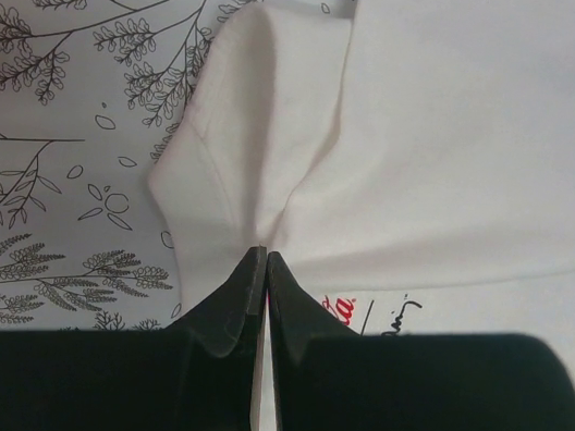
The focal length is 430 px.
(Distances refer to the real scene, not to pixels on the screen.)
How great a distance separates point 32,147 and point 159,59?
0.05m

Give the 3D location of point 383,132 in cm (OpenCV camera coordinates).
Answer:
(3.7, -3.2, 16.6)

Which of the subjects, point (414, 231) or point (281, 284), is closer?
point (281, 284)

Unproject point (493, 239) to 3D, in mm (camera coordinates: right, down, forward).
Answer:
(93, 11, 197)

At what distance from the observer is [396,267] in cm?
19.0

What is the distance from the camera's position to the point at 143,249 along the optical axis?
16.1 centimetres

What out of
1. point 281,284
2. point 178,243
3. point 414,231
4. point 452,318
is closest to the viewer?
point 281,284

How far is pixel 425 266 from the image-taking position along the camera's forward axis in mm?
193

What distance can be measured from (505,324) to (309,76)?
0.17 m

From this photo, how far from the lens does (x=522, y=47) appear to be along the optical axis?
171 mm

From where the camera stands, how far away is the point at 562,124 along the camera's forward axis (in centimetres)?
18.8

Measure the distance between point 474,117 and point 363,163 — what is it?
0.05m

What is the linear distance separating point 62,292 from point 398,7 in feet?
0.54

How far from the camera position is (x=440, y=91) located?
0.17m

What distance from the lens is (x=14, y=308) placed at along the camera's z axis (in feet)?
0.51

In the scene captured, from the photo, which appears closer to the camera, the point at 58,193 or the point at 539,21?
the point at 58,193

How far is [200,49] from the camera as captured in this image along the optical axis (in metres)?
0.14
